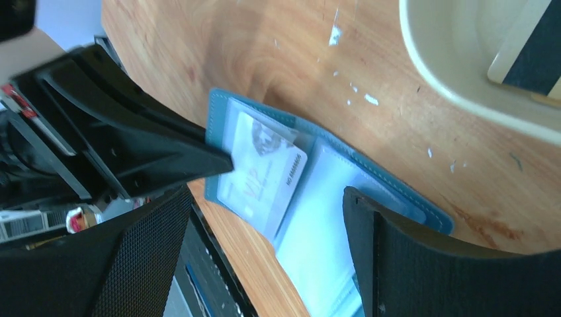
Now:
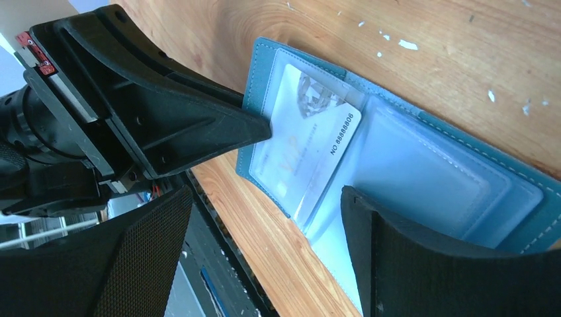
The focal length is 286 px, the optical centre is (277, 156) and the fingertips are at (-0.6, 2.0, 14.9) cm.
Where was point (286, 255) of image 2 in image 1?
[264, 259]
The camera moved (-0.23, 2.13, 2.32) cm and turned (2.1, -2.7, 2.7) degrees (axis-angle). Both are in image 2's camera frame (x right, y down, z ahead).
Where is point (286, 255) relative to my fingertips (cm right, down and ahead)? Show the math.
Match in image 1: (264, 259)
Lens distortion: small
With the camera's turn undone = (264, 259) rotated by (-2.1, 2.7, -2.7) degrees = (283, 271)
Shift in y = 271 - 255 = 16 px
Pixels from centre = 271 - 156 = 115 px
Depth = (focal length * move down - pixels from centre * move ahead) / shift = (286 * 2.13 - 115 * 2.32) / 16 = (609.18 - 266.8) / 16 = 342.38 / 16 = 21.4 cm
Right of the camera = (x - centre x) * depth / focal length = (286 - 277) * 21.4 / 286 = 0.7 cm
Down from the camera = (y - centre y) * depth / focal length = (255 - 156) * 21.4 / 286 = 7.4 cm
Offset = (right, down, depth) - fingertips = (0.7, 7.4, 21.4) - (-0.6, 2.0, 14.9) = (1.3, 5.4, 6.5) cm
Between the fingers? no
